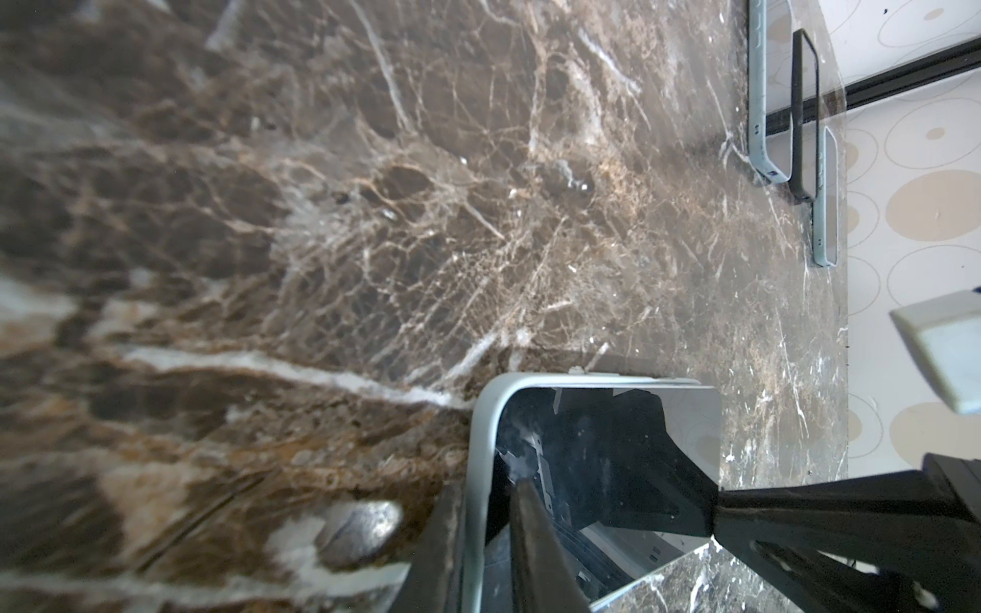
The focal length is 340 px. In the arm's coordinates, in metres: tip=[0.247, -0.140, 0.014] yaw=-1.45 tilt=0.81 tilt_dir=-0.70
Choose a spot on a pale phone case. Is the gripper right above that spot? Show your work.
Pale phone case: pixel (480, 425)
Going straight down, the gripper lands at: (483, 504)
Error right in the image ≈ 0.000 m
Error up in the image ≈ 0.019 m
Image right, in the arm's axes = (cos(yaw), sin(yaw)) = (cos(-1.45), sin(-1.45)) = (0.121, -0.993)
Image up, in the arm's axes = (-sin(yaw), cos(yaw)) = (0.993, 0.121)
Move = error right × image right + error up × image up = 0.000 × (0.121, -0.993) + 0.019 × (0.993, 0.121) = (0.019, 0.002) m
Target = tip + move = (0.247, -0.140) + (0.019, 0.002) = (0.266, -0.138) m
Length of the move = √(0.019² + 0.002²) = 0.019 m
Lined up (within 0.02 m)? 0.019 < 0.02, so yes
